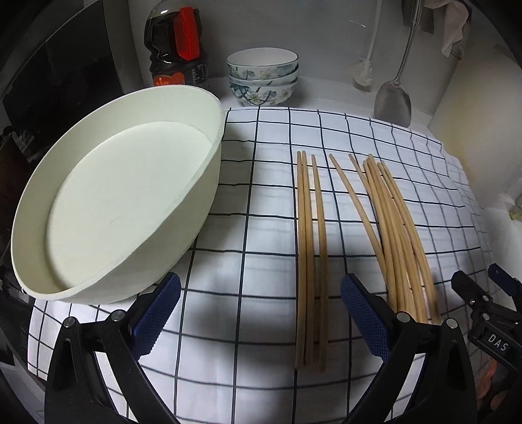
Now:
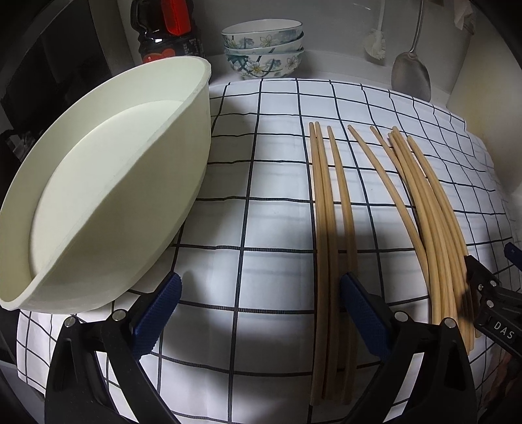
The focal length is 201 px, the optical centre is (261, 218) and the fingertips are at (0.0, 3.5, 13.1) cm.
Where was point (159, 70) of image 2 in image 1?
[173, 95]
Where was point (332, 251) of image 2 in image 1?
[309, 256]
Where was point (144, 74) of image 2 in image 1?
[157, 96]
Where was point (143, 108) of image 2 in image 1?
[155, 126]
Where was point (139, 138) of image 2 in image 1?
[154, 155]
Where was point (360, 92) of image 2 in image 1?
[344, 122]
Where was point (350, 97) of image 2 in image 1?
[334, 127]
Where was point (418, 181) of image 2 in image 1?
[383, 201]
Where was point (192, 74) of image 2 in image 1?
[207, 110]
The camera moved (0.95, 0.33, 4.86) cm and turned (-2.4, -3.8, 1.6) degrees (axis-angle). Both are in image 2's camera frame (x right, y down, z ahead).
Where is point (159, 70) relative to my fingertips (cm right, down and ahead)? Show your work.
Match in image 1: (173, 95)
Lens distortion: too large to triangulate
Estimated depth ≈ 16.6 cm
Right of the camera ≈ -12.1 cm
Down from the camera ≈ -17.6 cm
From the fingertips = (right, down, depth) - fingertips = (-12.1, -17.6, 16.6) - (0.0, 3.5, 13.1) = (-12.1, -21.1, 3.5) cm
If I closed now, would that point be between the fingertips? no
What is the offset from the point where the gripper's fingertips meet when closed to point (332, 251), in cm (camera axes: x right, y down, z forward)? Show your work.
Match in image 1: (309, 256)
Lens distortion: small
With the camera's turn undone = (309, 256) rotated by (2.4, 3.8, -1.6) degrees = (324, 246)
Shift in x = 324 - 332 = -8 px, too small to triangulate
Estimated depth ≈ 12.4 cm
Right of the camera ≈ 4.6 cm
Down from the camera ≈ 2.2 cm
From the fingertips = (right, down, depth) - fingertips = (4.6, 2.2, 12.4) - (0.0, 3.5, 13.1) = (4.6, -1.3, -0.7) cm
If I closed now, would that point be between the fingertips? maybe
